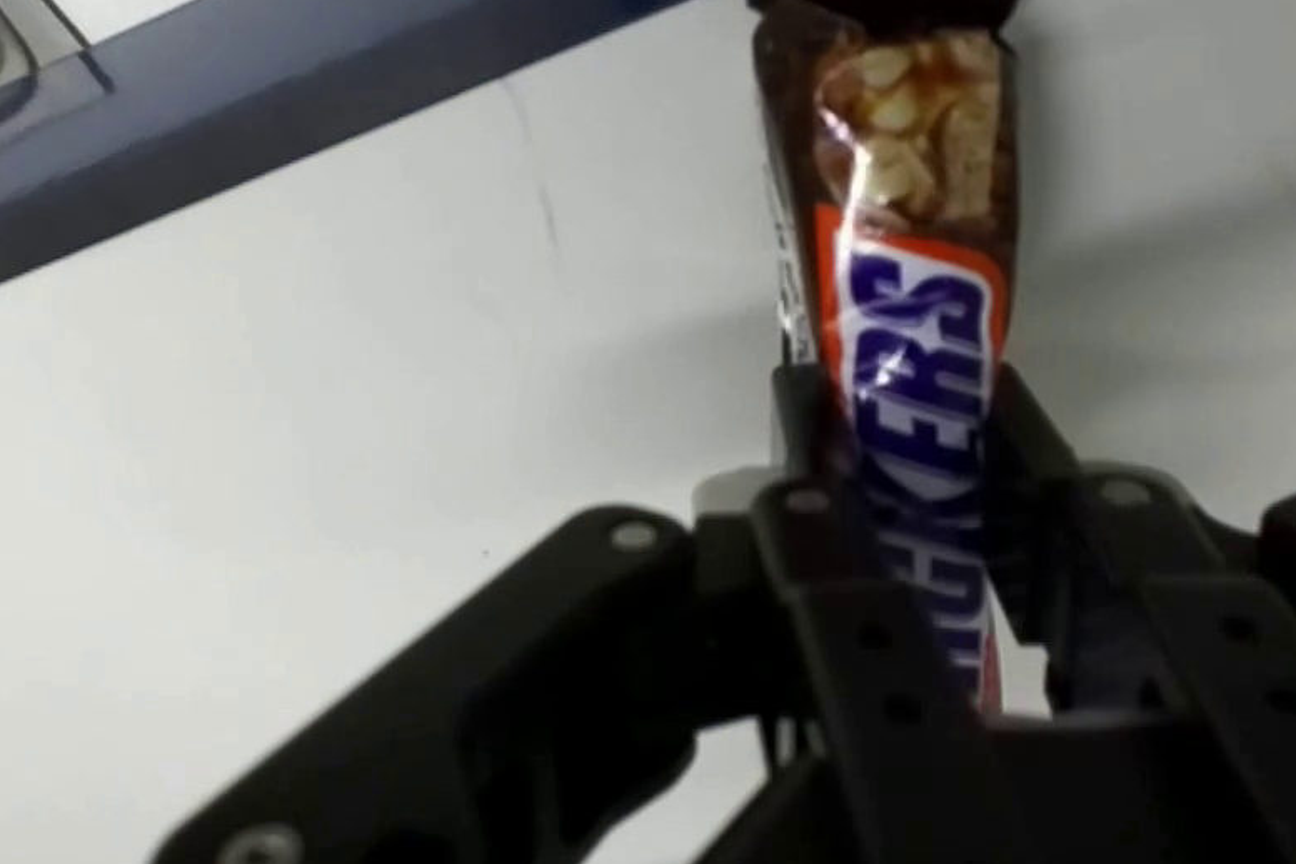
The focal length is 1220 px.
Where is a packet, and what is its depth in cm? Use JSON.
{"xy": [884, 62], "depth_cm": 14.0}
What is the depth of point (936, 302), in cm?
14.6
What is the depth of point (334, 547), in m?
0.213
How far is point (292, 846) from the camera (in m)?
0.082
